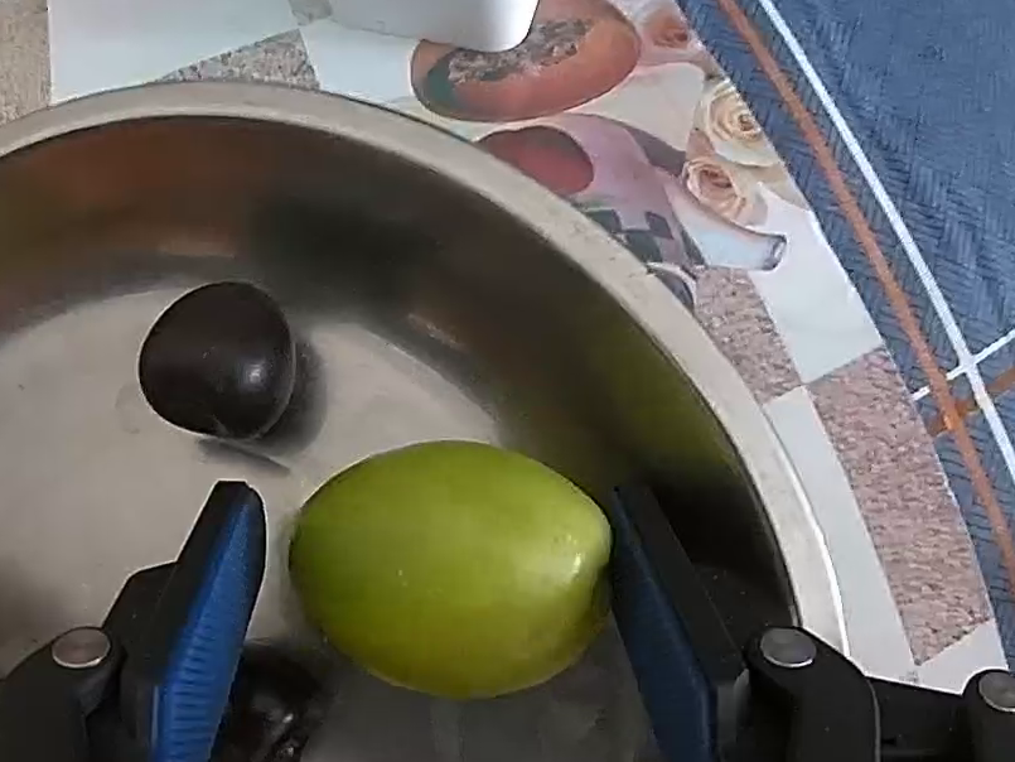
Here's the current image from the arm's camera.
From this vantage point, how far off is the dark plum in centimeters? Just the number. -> 12.7
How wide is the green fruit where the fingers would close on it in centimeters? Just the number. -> 4.4
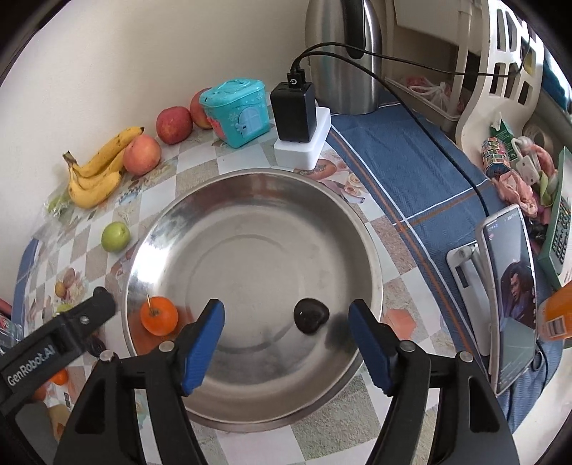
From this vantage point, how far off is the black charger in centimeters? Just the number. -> 19.4
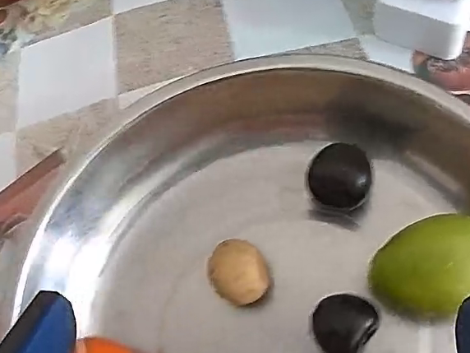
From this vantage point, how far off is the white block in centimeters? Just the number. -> 23.1
